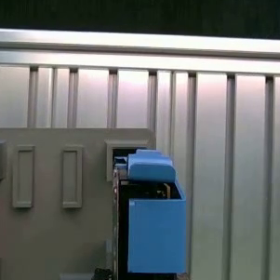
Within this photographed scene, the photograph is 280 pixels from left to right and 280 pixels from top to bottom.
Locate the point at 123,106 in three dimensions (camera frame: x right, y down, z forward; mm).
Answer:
(-17, -34, 367)

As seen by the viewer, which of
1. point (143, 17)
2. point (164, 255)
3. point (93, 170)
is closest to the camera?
point (164, 255)

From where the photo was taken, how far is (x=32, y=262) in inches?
13.79

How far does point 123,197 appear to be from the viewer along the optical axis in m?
0.129

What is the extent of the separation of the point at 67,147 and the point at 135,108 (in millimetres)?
78

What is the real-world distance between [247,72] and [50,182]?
0.739 feet

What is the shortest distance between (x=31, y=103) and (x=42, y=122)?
22 millimetres

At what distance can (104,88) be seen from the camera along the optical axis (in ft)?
1.197

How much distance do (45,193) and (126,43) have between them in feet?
0.548

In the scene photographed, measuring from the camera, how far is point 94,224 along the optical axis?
35.5 centimetres

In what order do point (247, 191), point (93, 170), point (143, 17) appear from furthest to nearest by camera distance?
point (143, 17), point (247, 191), point (93, 170)

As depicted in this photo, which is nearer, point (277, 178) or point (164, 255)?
point (164, 255)

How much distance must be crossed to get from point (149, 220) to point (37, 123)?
0.859 feet

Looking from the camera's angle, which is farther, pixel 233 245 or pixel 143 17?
pixel 143 17

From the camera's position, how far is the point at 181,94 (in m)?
0.372

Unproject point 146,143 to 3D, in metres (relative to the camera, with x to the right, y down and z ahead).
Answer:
(0.006, 0.003, 0.359)

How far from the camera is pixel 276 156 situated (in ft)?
1.245

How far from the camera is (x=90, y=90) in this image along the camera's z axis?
36.4 cm

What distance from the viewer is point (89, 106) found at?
0.363 metres

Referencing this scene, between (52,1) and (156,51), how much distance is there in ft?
3.016

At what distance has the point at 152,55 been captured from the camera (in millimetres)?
369

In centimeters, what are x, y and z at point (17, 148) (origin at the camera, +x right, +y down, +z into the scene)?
(-11.5, 0.8, 34.0)

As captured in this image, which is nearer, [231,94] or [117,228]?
[117,228]
